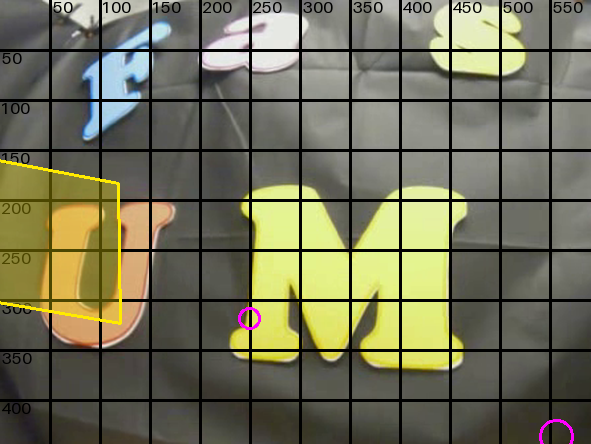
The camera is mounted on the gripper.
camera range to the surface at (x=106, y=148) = 33 inches
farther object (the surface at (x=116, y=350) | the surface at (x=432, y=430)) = the surface at (x=116, y=350)
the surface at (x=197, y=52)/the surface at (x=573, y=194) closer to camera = the surface at (x=573, y=194)
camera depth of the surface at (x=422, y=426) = 20 inches
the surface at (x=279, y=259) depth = 25 inches
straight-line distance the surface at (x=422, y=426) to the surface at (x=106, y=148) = 33 inches
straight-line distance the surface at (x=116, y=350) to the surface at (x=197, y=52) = 27 inches
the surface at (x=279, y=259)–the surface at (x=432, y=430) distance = 14 inches
